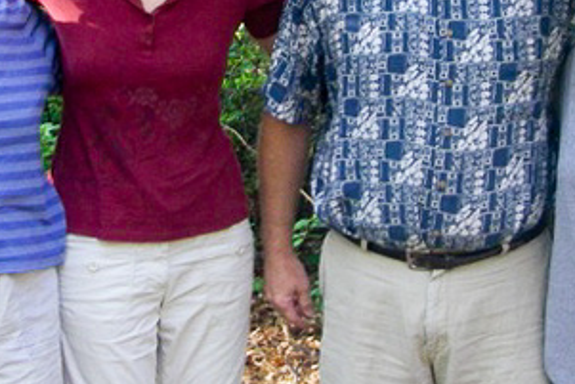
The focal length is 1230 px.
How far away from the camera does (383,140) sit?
2825mm

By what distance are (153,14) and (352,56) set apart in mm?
487

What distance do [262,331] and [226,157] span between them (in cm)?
324

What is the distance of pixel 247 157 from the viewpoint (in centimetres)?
670

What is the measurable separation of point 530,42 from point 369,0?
38cm

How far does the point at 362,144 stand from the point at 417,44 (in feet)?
0.86

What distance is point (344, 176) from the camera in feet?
9.43

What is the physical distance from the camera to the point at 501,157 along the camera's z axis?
279 cm

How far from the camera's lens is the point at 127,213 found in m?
2.93

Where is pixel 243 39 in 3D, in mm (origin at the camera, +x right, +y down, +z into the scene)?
(-201, -699, 5583)

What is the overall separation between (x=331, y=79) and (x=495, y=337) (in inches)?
28.2

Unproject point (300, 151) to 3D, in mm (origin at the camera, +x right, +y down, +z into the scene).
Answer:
(33, -102, 3103)

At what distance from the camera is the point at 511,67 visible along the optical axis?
109 inches

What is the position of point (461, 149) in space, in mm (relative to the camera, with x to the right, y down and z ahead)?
(389, -95, 2780)

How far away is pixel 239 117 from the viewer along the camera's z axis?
236 inches

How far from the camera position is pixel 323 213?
2.95 meters

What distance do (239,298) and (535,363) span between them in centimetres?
74

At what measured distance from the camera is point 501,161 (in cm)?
279
